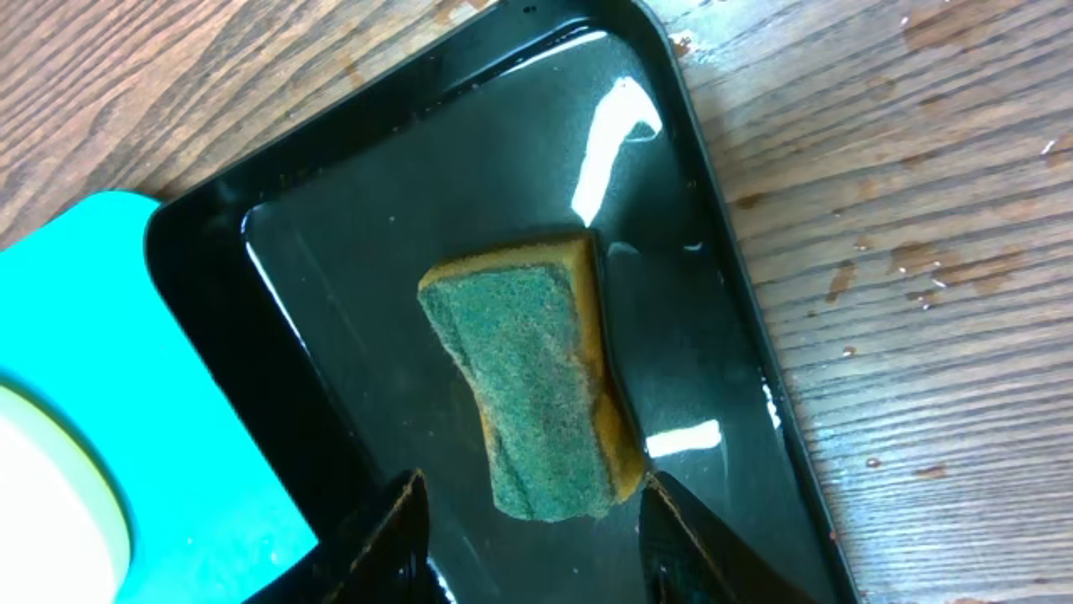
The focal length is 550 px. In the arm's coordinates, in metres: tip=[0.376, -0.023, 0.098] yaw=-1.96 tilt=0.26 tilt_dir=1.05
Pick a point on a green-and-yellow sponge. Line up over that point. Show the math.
Green-and-yellow sponge: pixel (537, 378)
Going straight down, the gripper lands at: (611, 290)
Error right in the picture: about -0.018 m
Error up in the picture: about -0.024 m
Picture right, in the arm's axes = (cos(yaw), sin(yaw)) = (cos(-1.96), sin(-1.96)) = (-0.379, -0.925)
Picture up, in the arm's axes = (-sin(yaw), cos(yaw)) = (0.925, -0.379)
Move = error right * picture right + error up * picture up = -0.018 * (-0.379, -0.925) + (-0.024) * (0.925, -0.379) = (-0.015, 0.026) m
Target = tip + move = (0.376, -0.023) + (-0.015, 0.026) = (0.361, 0.003) m
Distance to move = sqrt((-0.015)^2 + 0.026^2) = 0.030 m
Lined up before the move (within 0.02 m)? 0.030 >= 0.02, so no
